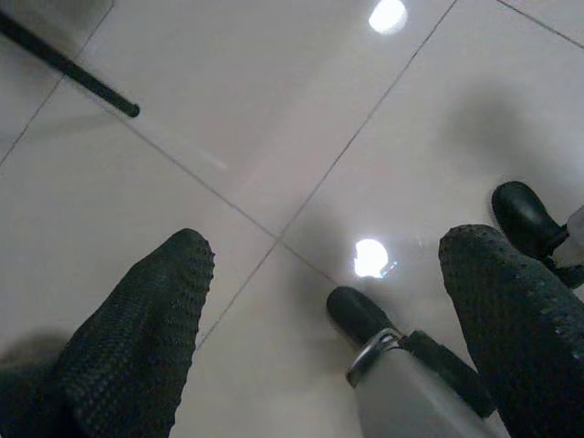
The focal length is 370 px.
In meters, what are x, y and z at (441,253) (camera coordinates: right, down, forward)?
(0.041, 0.008, 0.102)

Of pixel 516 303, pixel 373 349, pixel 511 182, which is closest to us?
pixel 516 303

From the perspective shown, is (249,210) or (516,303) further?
(249,210)

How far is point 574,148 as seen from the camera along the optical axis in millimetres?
580

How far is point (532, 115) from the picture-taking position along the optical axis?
58.8 centimetres

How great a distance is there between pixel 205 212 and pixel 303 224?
0.178 m

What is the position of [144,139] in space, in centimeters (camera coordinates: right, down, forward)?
(-27.2, -15.4, 67.7)

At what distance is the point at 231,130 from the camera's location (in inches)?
25.97

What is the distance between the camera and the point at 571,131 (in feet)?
1.907

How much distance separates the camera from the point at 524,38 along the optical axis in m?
0.594

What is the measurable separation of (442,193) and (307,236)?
235 mm

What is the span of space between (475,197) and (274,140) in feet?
1.155

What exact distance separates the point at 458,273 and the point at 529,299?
0.026 metres

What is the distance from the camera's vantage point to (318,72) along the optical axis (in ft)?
2.098

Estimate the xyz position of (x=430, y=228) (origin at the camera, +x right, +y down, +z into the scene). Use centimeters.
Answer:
(22.9, 1.0, 61.1)

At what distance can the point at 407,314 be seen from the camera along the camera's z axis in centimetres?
62.4

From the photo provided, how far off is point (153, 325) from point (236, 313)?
60.2 centimetres

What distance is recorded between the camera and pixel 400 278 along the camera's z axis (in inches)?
24.56

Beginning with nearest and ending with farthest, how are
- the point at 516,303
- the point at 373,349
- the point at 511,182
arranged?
the point at 516,303 → the point at 373,349 → the point at 511,182

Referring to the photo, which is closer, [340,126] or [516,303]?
[516,303]

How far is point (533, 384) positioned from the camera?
0.207ft

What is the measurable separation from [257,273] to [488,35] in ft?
1.828

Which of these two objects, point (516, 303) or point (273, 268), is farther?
point (273, 268)
